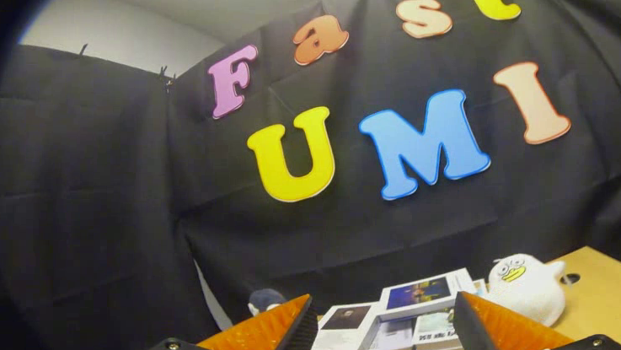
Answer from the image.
Input: Compute the depth of the white plush duck at <529, 284> in camera coordinates. Answer in a sentence.
Output: The camera is separated from the white plush duck at <529, 284> by 34.1 cm.
Input: Compute the depth of point <506, 273> in camera coordinates. Answer in a sentence.
Output: The camera is separated from point <506, 273> by 39.7 cm.
Input: Compute the depth of point <238, 331> in camera coordinates. Answer in a sentence.
Output: The camera is separated from point <238, 331> by 10.1 cm.
Input: Compute the depth of point <302, 94> in camera coordinates. Answer in a sentence.
Output: The camera is separated from point <302, 94> by 97.8 cm.
Input: Compute the depth of point <398, 199> in camera coordinates. Answer in a sentence.
Output: The camera is separated from point <398, 199> by 82.6 cm.
Input: Compute the depth of point <411, 8> in camera coordinates. Answer in a sentence.
Output: The camera is separated from point <411, 8> by 80.5 cm.
Input: What's the range from the camera to point <437, 196>? Answer in a sentence.
Output: The image puts point <437, 196> at a depth of 77.1 cm.
Input: i need the depth for point <188, 105>
Answer in a sentence.
Output: From the lens, point <188, 105> is about 120.3 cm away.
